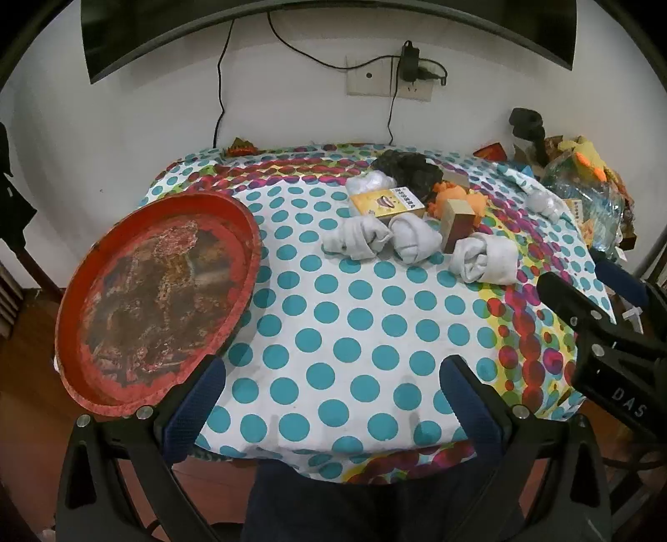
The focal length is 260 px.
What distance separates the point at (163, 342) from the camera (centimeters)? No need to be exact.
23
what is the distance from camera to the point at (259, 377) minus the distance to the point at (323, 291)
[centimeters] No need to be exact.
-6
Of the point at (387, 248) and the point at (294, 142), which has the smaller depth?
point at (387, 248)
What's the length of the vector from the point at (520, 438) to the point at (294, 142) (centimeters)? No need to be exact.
57
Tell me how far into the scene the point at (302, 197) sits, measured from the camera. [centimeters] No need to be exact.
37
